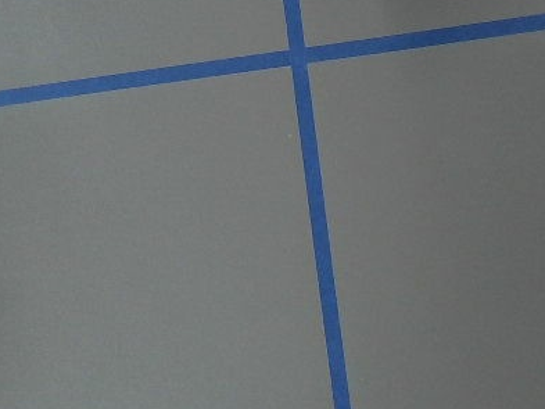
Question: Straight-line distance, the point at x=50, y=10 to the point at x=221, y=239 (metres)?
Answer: About 0.186 meters, straight-line.

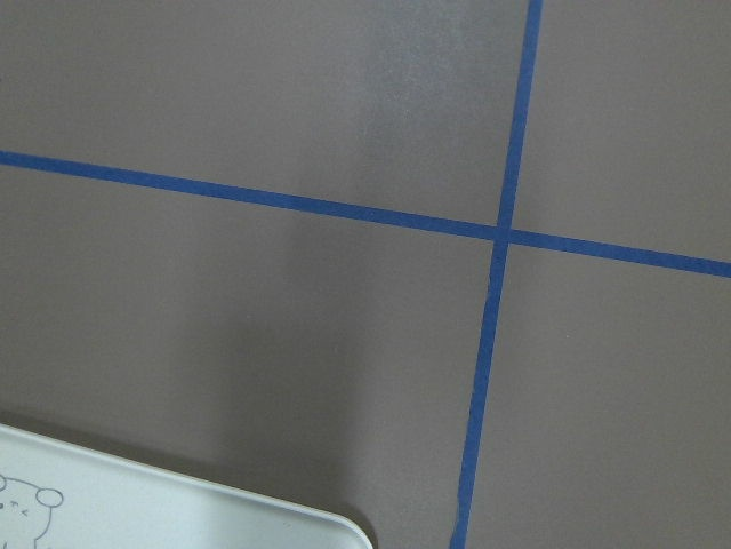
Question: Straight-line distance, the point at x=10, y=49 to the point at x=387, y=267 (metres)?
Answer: About 0.321 meters, straight-line.

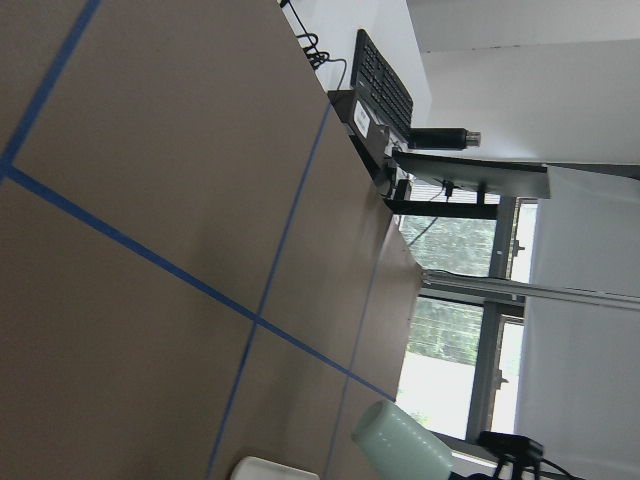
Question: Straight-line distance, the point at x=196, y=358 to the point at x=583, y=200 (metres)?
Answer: About 2.710 meters, straight-line.

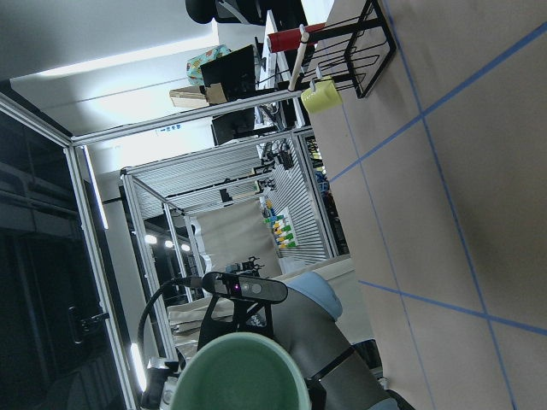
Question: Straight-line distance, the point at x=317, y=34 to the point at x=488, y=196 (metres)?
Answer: About 0.441 meters, straight-line.

